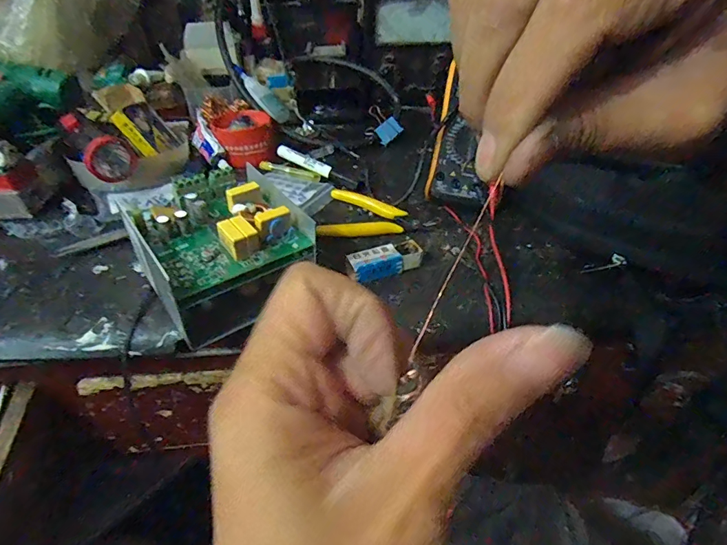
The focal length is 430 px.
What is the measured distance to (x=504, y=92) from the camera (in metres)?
0.115

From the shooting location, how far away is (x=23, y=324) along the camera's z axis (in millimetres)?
343

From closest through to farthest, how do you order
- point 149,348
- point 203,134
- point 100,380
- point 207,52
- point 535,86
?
1. point 535,86
2. point 149,348
3. point 100,380
4. point 203,134
5. point 207,52

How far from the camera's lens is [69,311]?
13.87 inches

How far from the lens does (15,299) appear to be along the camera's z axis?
1.198ft

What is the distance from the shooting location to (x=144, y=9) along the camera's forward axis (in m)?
0.681

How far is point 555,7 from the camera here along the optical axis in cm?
10.5

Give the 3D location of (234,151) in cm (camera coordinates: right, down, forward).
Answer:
(-16.6, -15.6, 55.2)

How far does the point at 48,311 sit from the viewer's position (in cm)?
35.3

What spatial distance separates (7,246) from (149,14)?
18.40 inches

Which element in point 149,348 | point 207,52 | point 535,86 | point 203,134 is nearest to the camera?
point 535,86

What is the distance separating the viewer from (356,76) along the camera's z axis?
2.221 ft

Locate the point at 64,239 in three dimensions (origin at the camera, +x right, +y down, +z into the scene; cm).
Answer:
(-29.4, -3.2, 42.2)

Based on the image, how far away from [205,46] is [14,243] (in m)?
0.423

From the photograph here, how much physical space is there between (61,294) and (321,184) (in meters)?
0.280

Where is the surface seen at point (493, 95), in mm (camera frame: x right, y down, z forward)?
(36, -49, 118)

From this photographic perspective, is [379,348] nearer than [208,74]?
Yes

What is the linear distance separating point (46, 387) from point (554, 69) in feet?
1.491

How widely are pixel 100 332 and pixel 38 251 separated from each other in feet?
0.478

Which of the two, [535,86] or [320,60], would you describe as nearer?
[535,86]

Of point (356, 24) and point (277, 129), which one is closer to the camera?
point (277, 129)

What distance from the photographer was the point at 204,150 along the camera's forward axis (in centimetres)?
55.0
